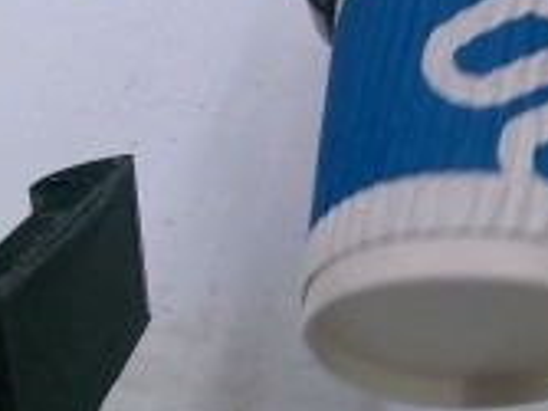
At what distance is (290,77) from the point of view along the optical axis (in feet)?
1.28

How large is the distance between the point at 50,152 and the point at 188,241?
0.09 metres

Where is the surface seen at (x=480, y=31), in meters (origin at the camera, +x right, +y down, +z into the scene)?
(0.033, -0.028, 0.111)

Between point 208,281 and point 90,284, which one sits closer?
point 90,284

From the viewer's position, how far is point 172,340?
0.932ft

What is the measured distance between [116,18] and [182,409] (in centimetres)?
25.9

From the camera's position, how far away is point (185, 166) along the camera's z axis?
349 mm

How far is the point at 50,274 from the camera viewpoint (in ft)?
0.26

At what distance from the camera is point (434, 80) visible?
0.355ft

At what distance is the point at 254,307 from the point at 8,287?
225 mm

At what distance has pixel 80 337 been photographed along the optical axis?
85mm

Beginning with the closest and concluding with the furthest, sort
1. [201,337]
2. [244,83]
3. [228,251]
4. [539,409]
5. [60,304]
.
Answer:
[60,304] < [539,409] < [201,337] < [228,251] < [244,83]

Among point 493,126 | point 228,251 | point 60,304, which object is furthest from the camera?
point 228,251

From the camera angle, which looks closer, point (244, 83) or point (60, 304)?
point (60, 304)

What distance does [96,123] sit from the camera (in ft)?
1.22

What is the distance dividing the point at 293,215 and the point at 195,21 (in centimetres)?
16.6

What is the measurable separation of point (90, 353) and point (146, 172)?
26.4cm

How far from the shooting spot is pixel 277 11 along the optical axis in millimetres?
436

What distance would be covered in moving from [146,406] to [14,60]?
0.753 ft

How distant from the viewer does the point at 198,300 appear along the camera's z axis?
11.65 inches

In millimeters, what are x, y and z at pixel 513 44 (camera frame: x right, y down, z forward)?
(38, -25, 109)

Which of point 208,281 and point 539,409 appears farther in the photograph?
point 208,281

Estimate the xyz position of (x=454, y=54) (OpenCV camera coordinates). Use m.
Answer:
(0.029, -0.024, 0.110)
